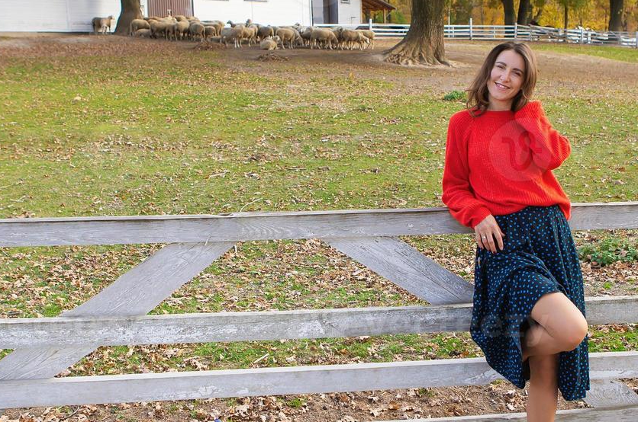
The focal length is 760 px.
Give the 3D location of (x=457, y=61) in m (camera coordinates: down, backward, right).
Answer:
(-5.31, -26.44, 4.91)

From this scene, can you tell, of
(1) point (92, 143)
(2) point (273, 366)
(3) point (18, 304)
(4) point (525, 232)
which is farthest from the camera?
(1) point (92, 143)

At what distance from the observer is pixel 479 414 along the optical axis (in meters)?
4.56

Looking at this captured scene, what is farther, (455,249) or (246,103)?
(246,103)

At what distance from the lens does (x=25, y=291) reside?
699 centimetres

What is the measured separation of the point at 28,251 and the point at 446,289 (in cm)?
555

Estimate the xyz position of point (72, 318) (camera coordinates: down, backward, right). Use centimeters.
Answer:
(50, -371, -116)

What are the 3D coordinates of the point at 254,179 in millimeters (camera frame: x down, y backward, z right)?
(-434, -10354, -860)

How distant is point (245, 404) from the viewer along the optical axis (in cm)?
510

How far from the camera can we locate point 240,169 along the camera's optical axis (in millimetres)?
10937

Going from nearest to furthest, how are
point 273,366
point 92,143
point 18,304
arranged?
point 273,366 < point 18,304 < point 92,143

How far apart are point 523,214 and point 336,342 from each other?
2872 millimetres

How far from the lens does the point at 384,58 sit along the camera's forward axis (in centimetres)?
2471

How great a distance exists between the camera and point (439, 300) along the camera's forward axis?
374 cm

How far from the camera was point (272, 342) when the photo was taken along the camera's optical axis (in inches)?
239

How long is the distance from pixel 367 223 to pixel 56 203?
6681 millimetres

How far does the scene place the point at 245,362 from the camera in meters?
5.62

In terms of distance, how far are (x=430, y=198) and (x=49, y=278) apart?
4430 mm

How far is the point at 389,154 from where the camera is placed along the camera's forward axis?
11680mm

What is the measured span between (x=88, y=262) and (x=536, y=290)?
5494 mm

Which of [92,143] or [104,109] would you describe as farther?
[104,109]

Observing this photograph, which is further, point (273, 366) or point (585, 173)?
point (585, 173)

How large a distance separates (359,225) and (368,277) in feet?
11.6
